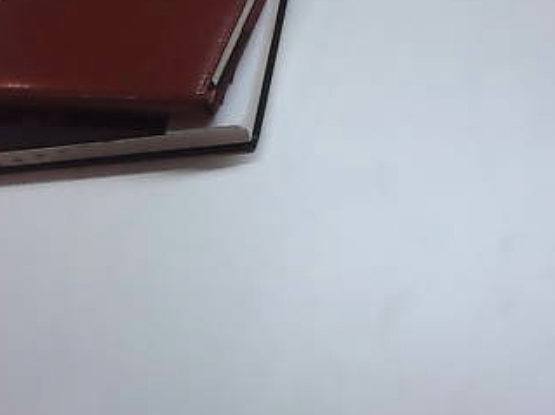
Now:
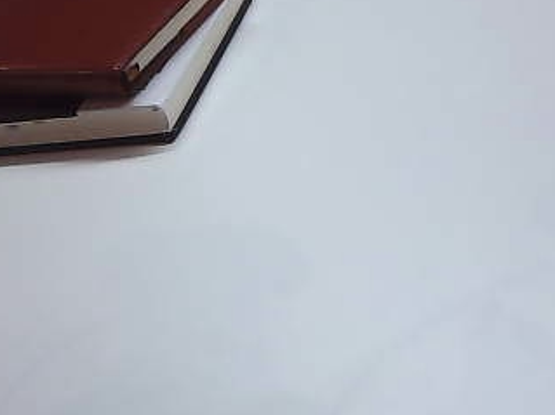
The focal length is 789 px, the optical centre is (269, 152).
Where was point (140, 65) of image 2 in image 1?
[214, 82]
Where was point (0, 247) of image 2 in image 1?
[128, 270]
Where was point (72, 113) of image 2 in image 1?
[161, 132]
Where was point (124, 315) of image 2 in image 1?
[253, 344]
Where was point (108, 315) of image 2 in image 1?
[240, 344]
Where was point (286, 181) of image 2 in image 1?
[367, 198]
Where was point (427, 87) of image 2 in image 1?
[482, 83]
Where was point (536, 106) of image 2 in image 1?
out of view
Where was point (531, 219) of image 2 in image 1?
out of view
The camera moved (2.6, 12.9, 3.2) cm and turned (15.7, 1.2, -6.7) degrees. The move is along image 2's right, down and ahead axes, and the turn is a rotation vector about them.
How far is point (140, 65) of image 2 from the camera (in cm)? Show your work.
In image 1: (214, 82)
Lens distortion: small
Corrected for the turn = (214, 82) rotated by (-15.7, -1.2, 6.7) degrees = (192, 293)
Shift in y = 293 − 65 = 228 px
Pixels from centre = 293 − 152 = 141 px
Depth = (focal length × move down − pixels from centre × move ahead) ÷ shift = (789 × 12.9 − 141 × 3.2) ÷ 228 = (10178.1 − 451.2) ÷ 228 = 9726.9 ÷ 228 = 42.7 cm
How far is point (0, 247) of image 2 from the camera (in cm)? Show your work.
In image 1: (128, 270)
Lens distortion: small
Corrected for the turn = (128, 270) rotated by (-15.7, -1.2, 6.7) degrees = (71, 487)
Shift in y = 487 − 247 = 240 px
Pixels from centre = 487 − 152 = 335 px
Depth = (focal length × move down − pixels from centre × move ahead) ÷ shift = (789 × 12.9 − 335 × 3.2) ÷ 240 = (10178.1 − 1072) ÷ 240 = 9106.1 ÷ 240 = 37.9 cm
